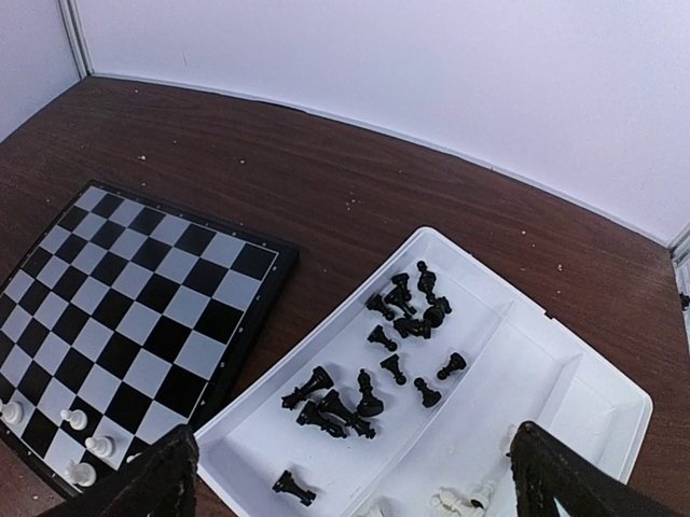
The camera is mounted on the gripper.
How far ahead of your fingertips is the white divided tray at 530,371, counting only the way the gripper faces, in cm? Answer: 16.0 cm
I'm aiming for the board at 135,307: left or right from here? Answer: left
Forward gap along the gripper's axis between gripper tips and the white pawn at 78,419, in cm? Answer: 7.3 cm
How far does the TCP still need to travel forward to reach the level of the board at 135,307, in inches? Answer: 6.6 in
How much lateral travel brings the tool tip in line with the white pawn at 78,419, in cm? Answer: left by 20.6 cm
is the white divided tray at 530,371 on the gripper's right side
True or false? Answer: true
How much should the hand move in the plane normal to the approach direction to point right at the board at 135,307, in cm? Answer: left by 18.4 cm and down by 6.2 cm
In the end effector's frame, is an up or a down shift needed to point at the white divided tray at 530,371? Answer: down
